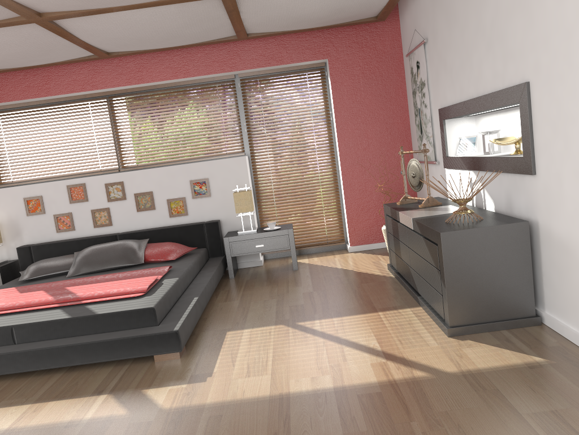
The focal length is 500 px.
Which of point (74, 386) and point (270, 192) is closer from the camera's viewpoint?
point (74, 386)

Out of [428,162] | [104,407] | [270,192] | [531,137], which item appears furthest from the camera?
[270,192]

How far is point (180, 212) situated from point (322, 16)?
2.47 m

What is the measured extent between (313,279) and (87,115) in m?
3.19

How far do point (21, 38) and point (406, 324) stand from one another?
369 centimetres

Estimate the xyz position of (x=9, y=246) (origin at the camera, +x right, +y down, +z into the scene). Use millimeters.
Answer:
(-3051, 311, 5460)

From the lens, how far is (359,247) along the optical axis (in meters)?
5.56

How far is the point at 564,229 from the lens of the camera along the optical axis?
258 cm

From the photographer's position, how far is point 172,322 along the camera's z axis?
3235mm

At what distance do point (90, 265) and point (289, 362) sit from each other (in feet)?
8.52

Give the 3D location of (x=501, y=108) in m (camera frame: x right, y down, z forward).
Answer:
(1.47, -0.75, 3.46)

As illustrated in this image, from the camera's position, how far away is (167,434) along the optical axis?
7.30 feet

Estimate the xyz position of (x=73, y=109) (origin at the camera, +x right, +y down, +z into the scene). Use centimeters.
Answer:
(-239, -119, 555)

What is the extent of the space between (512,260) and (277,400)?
5.02ft

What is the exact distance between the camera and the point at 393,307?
3528mm

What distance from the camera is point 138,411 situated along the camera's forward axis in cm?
248

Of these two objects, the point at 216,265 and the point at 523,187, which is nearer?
the point at 523,187

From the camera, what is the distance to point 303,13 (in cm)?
429

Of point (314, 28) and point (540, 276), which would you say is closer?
point (540, 276)

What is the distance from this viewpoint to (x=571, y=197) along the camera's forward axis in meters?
2.46

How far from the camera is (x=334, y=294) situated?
159 inches

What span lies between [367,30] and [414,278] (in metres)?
2.94

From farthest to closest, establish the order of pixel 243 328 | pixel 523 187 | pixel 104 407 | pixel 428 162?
pixel 428 162
pixel 243 328
pixel 523 187
pixel 104 407
